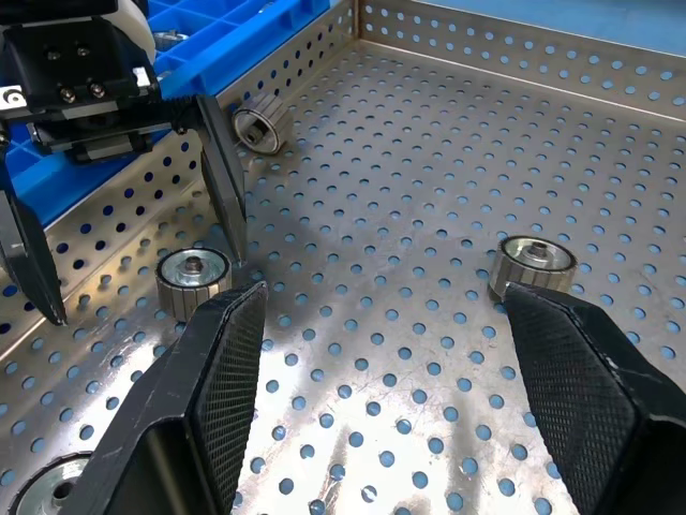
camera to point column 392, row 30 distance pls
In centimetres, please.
40.9 cm
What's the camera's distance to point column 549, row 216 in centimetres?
26.1 cm
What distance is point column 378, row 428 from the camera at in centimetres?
19.3 cm
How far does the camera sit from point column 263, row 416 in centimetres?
19.7 cm
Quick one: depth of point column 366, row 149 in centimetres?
31.8 cm
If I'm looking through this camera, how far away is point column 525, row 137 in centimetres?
31.4 cm
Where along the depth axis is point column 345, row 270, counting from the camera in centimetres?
25.0 cm
